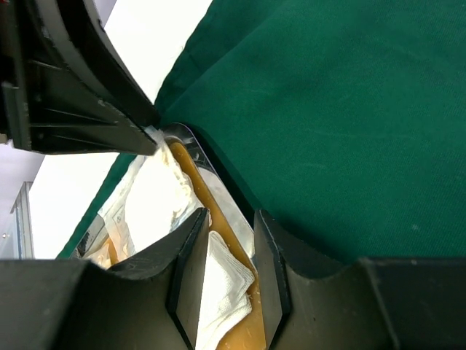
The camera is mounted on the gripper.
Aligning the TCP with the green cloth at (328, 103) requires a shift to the right.
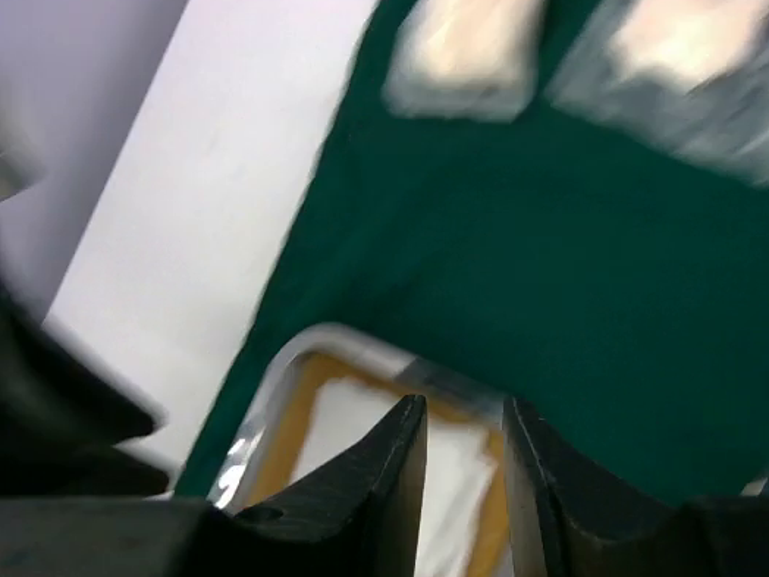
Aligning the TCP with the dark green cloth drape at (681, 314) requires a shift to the right.
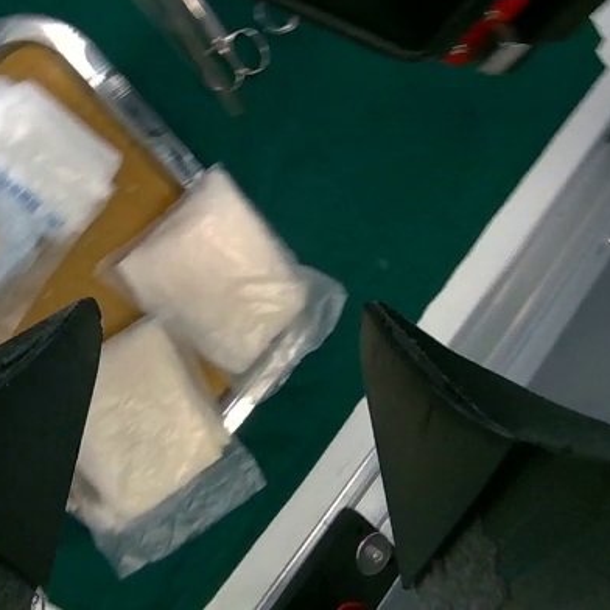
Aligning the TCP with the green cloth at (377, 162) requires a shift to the right.
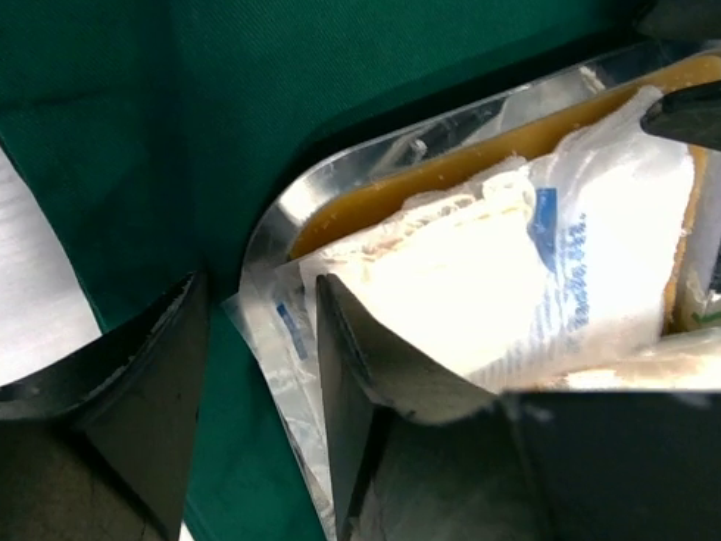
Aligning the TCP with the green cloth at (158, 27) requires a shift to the left.
